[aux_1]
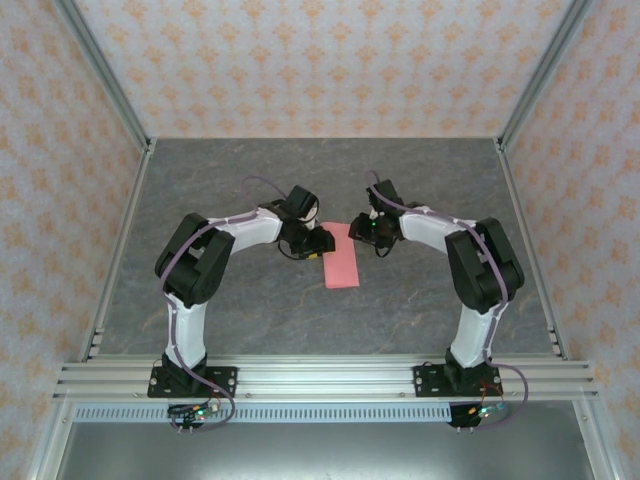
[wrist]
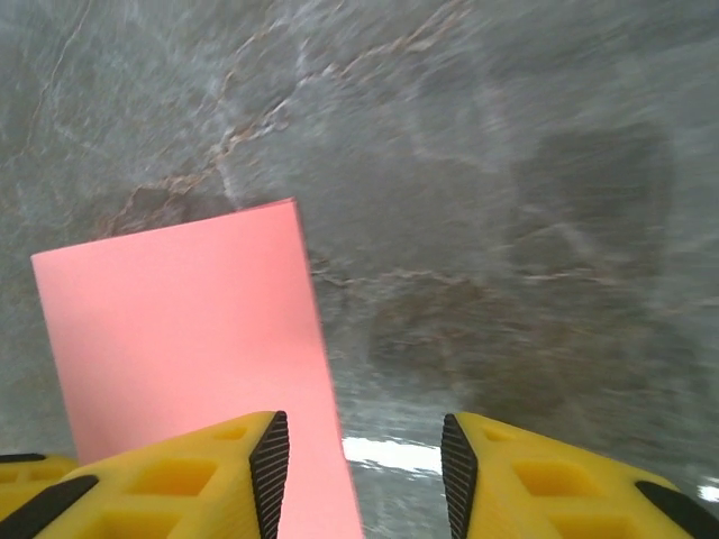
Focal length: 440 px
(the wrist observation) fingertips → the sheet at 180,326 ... 7.1 cm
